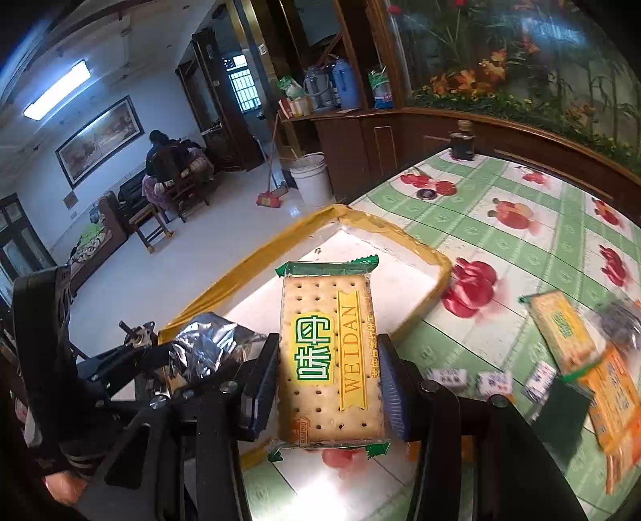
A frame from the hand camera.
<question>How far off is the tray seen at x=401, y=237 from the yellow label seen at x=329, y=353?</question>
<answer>approx. 203 mm</answer>
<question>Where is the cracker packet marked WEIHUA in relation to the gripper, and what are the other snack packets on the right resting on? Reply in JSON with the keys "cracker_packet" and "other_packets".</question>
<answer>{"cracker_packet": "between the gripper's jaws", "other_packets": "on the table with the fruit-print cover"}</answer>
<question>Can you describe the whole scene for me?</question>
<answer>A black gripper holds a packet of crackers over a table with a green-and-white fruit-print cover, where a yellow-edged tray and several snack packets lie. Behind the table is a room with a white wall, a framed picture, a seated person and a broom next to a white bucket. A large panel showing plants and orange fish-like shapes curves along the upper right.</answer>
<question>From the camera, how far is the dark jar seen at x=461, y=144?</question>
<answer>approx. 443 mm</answer>
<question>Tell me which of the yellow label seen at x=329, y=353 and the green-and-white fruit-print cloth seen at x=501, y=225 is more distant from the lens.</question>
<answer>the green-and-white fruit-print cloth</answer>
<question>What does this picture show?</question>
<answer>It shows a black gripper holding a wrapped packet of crackers above a fruit-patterned table in a living space.</answer>
